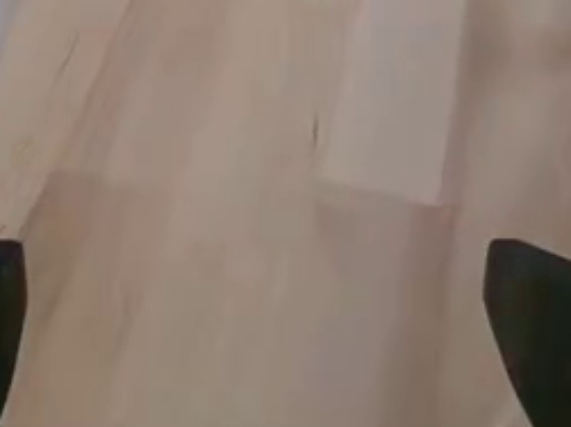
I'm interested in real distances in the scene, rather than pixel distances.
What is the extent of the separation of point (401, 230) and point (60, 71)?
14.3 cm

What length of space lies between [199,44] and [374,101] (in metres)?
0.07

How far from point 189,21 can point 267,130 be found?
6.2 cm

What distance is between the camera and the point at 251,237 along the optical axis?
252 millimetres

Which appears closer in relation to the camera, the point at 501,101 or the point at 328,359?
the point at 328,359

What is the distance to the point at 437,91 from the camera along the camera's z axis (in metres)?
0.29

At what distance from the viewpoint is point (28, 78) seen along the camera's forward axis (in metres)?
0.28

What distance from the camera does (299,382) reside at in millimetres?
231

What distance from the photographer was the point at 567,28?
308 mm

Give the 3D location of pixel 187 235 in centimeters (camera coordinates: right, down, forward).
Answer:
(-3.4, 0.7, 25.1)

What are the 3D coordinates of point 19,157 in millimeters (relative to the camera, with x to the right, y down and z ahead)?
(-98, -20, 260)

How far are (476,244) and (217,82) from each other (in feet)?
0.36

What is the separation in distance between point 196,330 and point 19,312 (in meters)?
0.14

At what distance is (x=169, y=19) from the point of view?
29.6cm

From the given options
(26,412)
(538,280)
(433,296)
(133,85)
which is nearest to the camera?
(538,280)

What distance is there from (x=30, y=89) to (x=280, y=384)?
146 millimetres

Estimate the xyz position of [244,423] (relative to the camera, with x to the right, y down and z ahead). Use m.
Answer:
(-0.013, 0.062, 0.224)

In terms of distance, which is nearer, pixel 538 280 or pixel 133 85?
pixel 538 280

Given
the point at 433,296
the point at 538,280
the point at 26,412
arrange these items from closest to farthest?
the point at 538,280 → the point at 26,412 → the point at 433,296

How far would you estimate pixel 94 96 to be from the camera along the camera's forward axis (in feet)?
0.90

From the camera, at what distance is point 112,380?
0.23 meters

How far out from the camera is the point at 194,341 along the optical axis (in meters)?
0.23

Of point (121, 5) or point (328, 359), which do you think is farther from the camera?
point (121, 5)
